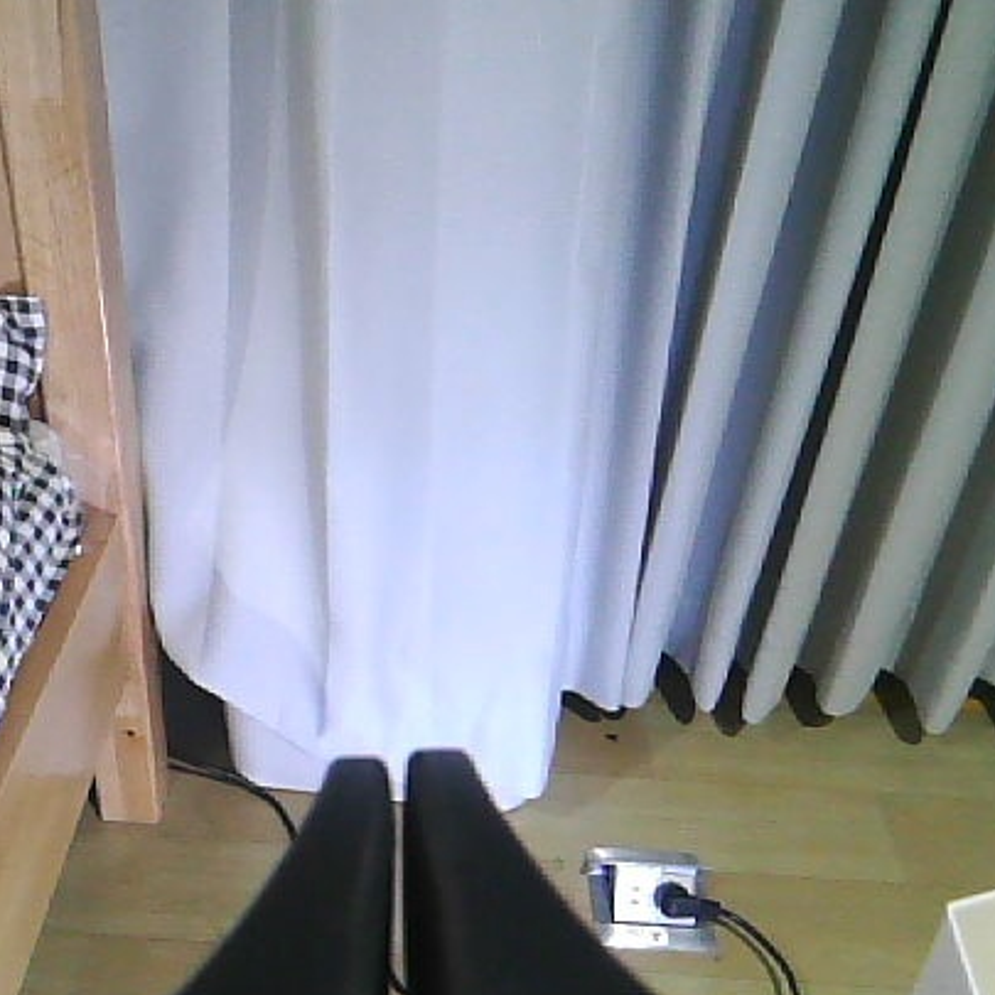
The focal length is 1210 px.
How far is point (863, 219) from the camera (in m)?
1.101
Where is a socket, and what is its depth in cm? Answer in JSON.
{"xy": [627, 878], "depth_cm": 125.7}
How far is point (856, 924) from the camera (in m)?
1.261
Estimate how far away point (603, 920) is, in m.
1.249
